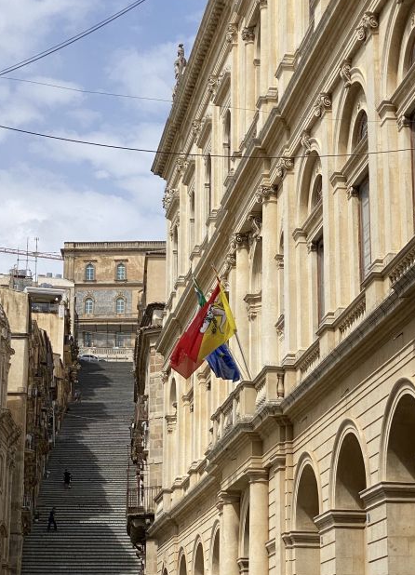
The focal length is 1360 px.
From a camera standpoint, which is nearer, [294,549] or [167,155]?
[294,549]

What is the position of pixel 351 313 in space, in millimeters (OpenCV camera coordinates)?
(2595, 462, 24583)

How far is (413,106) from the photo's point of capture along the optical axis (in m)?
22.2

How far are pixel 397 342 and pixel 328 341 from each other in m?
4.50

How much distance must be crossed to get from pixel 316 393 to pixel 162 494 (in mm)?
22479

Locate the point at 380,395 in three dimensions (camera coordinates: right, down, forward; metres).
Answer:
(2.84, 1.78, 22.37)

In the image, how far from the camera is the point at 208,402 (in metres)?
41.0

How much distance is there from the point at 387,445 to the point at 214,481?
15.2m

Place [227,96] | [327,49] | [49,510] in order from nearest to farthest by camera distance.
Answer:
[327,49], [227,96], [49,510]

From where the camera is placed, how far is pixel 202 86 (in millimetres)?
44042

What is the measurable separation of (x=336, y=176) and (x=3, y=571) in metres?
41.0

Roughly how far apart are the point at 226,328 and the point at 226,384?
6.87 m

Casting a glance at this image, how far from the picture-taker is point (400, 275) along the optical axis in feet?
70.8

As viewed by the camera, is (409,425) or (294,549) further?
(294,549)

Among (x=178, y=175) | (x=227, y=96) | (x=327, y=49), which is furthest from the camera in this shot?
(x=178, y=175)

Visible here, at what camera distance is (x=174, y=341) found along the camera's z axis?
47.4 metres

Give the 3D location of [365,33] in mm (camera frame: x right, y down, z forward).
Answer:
(2795, -4510, 24157)

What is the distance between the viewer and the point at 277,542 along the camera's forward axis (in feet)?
94.8

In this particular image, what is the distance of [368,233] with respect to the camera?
2490cm

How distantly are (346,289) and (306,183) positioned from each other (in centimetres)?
433

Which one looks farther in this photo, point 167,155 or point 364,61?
point 167,155

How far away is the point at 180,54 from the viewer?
167 ft

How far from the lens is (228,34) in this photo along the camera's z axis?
126ft
